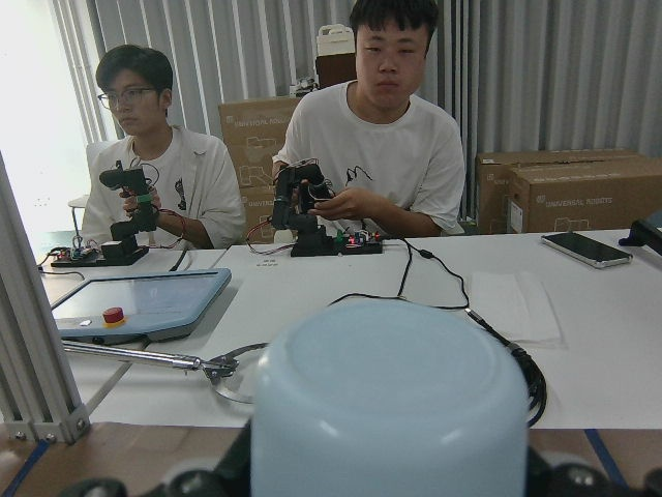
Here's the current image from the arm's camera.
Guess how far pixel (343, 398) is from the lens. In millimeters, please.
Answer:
100 mm
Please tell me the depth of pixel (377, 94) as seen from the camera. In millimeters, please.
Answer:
1160 mm
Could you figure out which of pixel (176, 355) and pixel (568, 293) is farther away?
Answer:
pixel (568, 293)
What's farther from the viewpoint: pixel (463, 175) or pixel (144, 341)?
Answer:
pixel (463, 175)
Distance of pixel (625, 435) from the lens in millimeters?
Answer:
396 mm
